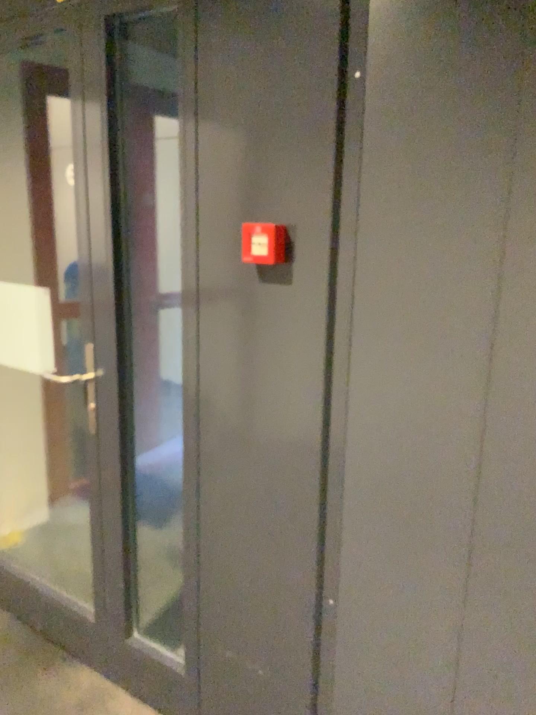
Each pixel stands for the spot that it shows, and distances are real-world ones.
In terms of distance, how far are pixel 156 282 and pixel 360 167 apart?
2.31m

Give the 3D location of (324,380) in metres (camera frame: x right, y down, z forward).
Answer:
(0.13, 0.07, 1.35)

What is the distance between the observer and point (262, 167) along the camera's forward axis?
1346 millimetres

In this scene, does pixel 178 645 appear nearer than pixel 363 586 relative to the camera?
No

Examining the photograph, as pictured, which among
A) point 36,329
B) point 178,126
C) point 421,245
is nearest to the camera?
point 421,245

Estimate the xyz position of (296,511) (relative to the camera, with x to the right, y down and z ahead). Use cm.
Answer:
(7, 39, 146)

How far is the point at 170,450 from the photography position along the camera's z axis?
349cm

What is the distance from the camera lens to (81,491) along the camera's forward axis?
11.0 feet

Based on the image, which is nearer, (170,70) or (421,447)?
(421,447)

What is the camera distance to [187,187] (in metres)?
1.49

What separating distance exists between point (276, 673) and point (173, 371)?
216cm

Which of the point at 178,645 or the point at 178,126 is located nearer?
the point at 178,126

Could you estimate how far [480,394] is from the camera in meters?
1.17

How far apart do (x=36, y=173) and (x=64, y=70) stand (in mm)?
484

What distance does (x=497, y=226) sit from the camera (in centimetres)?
110

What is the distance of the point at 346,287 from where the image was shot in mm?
1297

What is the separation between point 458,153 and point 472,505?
69 centimetres

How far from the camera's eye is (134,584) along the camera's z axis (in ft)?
6.47

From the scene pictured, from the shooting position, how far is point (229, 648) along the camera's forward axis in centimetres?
168

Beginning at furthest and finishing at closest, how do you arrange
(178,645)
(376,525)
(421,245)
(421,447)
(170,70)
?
(170,70)
(178,645)
(376,525)
(421,447)
(421,245)

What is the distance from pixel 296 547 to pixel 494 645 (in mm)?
478

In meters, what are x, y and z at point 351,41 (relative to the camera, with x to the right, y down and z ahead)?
(0.17, -0.61, 1.19)

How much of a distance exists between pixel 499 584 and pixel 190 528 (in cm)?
84
